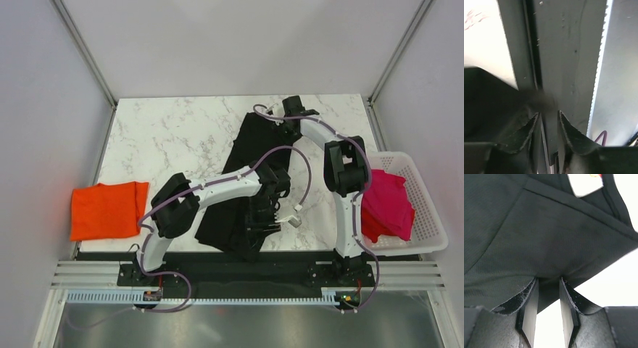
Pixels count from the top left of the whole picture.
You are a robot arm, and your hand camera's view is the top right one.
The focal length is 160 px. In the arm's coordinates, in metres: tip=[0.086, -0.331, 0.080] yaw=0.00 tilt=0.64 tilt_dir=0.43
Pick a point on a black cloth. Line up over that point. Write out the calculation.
Black cloth: at (466, 103)
Spot straight below the gripper: (515, 82)
Offset right in the picture ≈ -0.060 m
Offset up in the picture ≈ -0.003 m
Picture right, in the arm's axes = (cos(yaw), sin(yaw)) = (cos(0.00), sin(0.00)) = (1.000, 0.000)
Picture up, in the arm's axes = (-sin(yaw), cos(yaw)) = (0.000, 1.000)
Move = offset right × picture right + offset up × picture up = -0.060 × (1.000, 0.000) + (-0.003) × (0.000, 1.000) = (-0.060, -0.003) m
Target = tip + move = (0.086, -0.331) + (-0.060, -0.003) = (0.026, -0.334) m
Distance to move = √((-0.060)² + (-0.003)²) = 0.060 m
Lined up already (within 0.02 m)? 0.060 ≥ 0.02, so no
